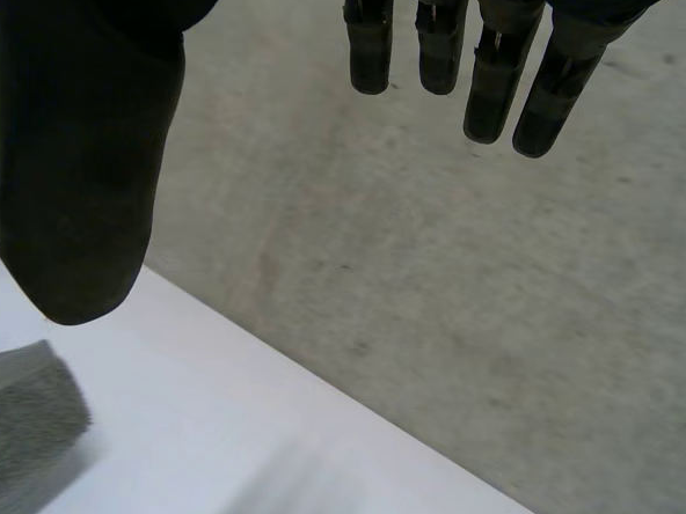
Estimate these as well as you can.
Prompt: distance from camera to the surface at column 646, row 220?
Response: 561mm

Prompt: Could you tell me how far apart the surface at column 551, row 383 and the surface at column 253, row 308 really are?
Response: 440mm

Prompt: What's farther from the viewpoint: the surface at column 551, row 383 or the surface at column 182, row 134?
Response: the surface at column 182, row 134

Prompt: Work out how far the surface at column 253, row 308 is from the camera's viewpoint.
Response: 711mm

